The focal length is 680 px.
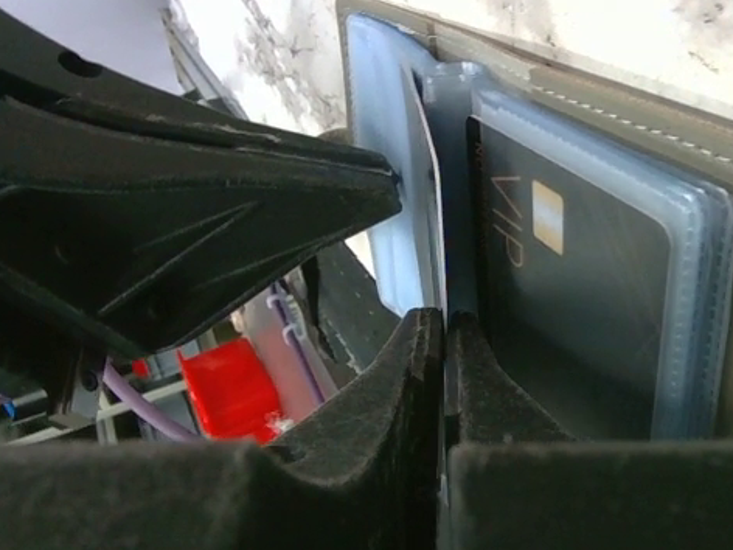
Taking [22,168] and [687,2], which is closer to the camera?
[687,2]

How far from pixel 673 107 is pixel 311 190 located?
10.0 centimetres

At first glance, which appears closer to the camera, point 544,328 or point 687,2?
point 687,2

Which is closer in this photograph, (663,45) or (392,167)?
(663,45)

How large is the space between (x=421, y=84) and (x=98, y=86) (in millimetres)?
79

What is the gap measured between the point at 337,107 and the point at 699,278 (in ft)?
0.574

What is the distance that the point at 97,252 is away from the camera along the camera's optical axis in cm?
17.5

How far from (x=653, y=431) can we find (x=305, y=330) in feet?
1.164

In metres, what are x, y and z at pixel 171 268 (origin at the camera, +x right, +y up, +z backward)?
(-0.048, 0.002, -0.180)

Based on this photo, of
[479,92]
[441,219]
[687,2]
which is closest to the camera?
[687,2]

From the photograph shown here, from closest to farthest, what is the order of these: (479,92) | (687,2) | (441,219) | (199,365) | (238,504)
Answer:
(238,504) → (687,2) → (479,92) → (441,219) → (199,365)

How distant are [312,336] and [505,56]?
12.64 inches

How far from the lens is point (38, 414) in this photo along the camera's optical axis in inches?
7.15

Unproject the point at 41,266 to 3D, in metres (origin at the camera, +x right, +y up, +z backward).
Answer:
(-0.072, 0.002, -0.164)

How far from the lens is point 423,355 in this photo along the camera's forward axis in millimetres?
114

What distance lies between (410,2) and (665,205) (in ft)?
0.322

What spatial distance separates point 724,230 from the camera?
76mm

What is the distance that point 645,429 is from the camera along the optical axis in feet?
0.335

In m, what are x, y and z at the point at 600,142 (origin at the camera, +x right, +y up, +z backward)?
(0.034, 0.019, -0.093)

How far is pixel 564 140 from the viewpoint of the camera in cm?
9.8

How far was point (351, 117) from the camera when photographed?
20.5 cm

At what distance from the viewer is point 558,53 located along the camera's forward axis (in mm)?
110

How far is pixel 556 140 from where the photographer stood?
10.0 centimetres
